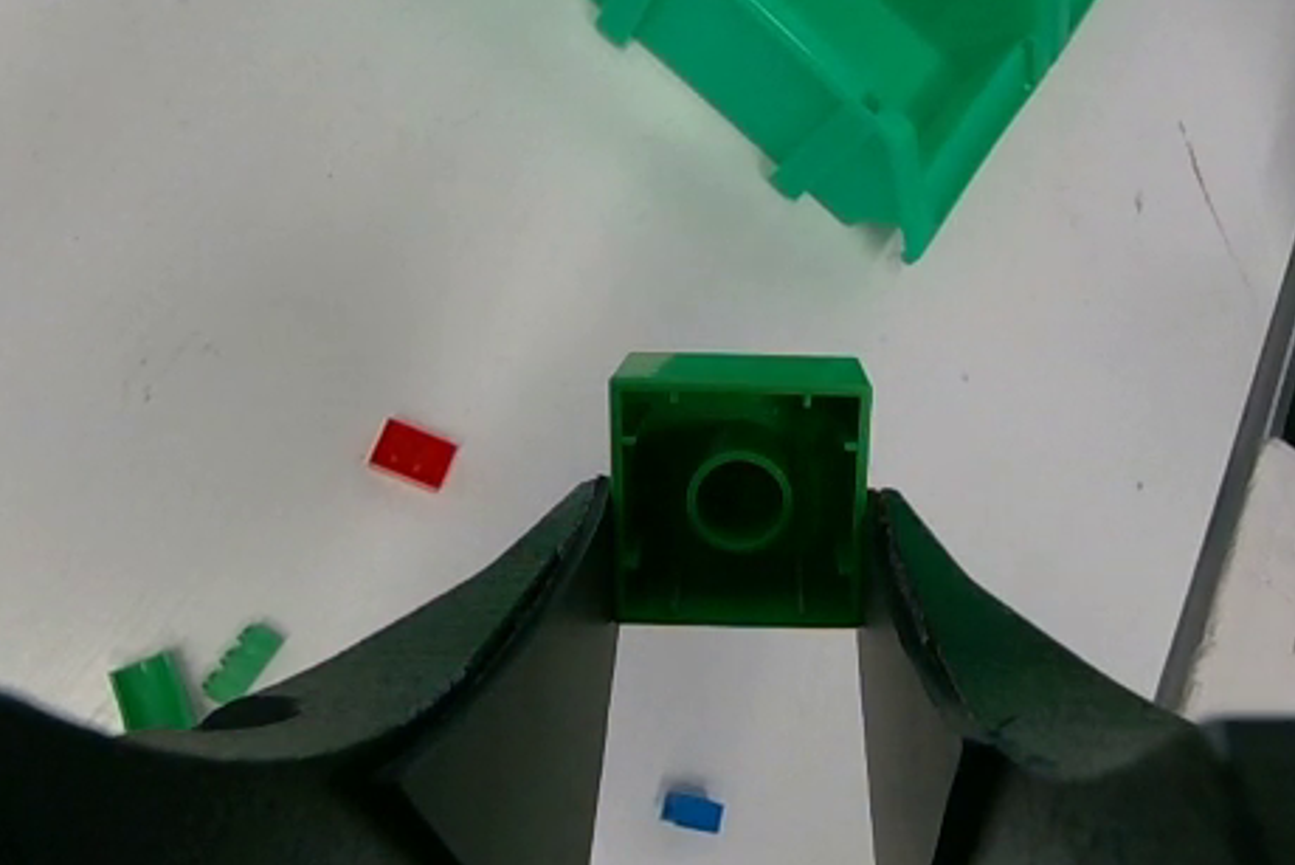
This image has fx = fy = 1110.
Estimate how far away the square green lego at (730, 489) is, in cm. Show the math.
Actual span ≈ 3.1 cm
Opposite edges: (612, 486), (865, 494)
Apparent span = √((865 − 612)² + (494 − 486)²) = 253 px
Distance = focal length × actual span / apparent span = 1110 × 3.1 / 253 = 13.6 cm
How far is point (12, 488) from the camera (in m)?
0.317
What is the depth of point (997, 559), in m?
0.445
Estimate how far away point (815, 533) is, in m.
0.138
